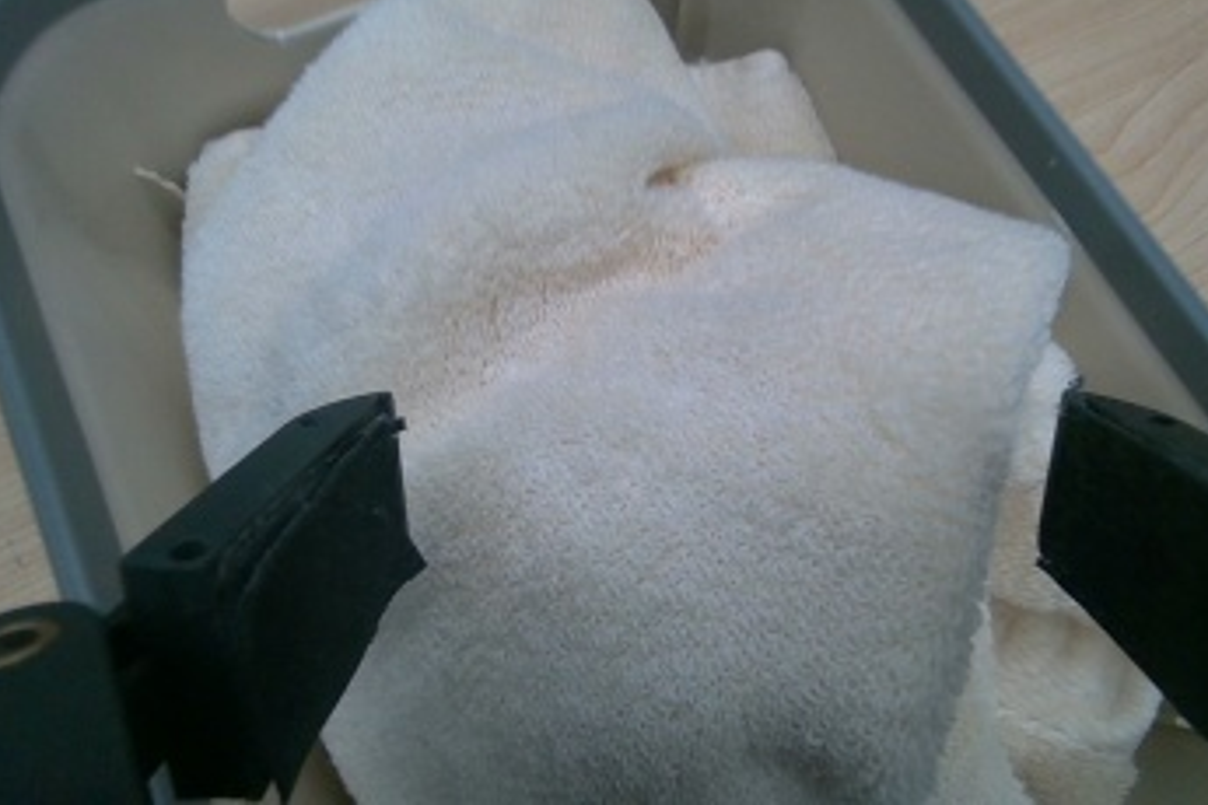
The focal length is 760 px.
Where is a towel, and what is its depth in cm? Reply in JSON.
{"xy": [698, 337], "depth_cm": 11.4}
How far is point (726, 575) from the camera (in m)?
0.095
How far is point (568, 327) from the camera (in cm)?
12.6
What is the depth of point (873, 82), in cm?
18.5
